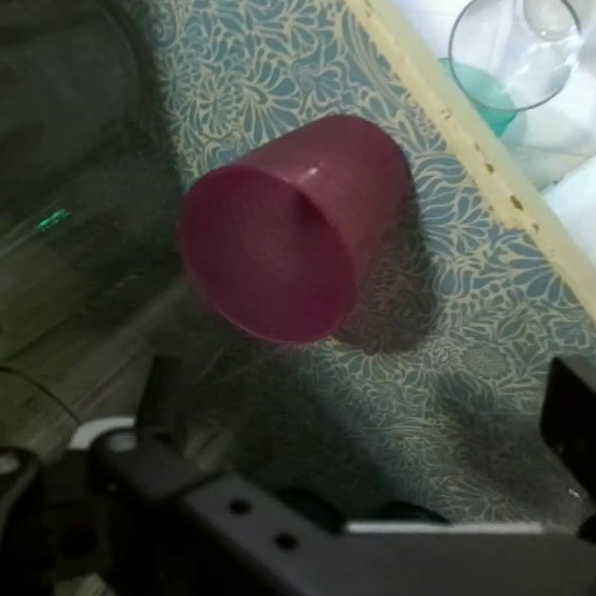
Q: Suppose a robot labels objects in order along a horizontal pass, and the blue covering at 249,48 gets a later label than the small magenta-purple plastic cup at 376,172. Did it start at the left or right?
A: Right.
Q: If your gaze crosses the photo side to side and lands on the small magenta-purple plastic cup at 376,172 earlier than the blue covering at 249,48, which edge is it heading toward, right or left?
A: Left.
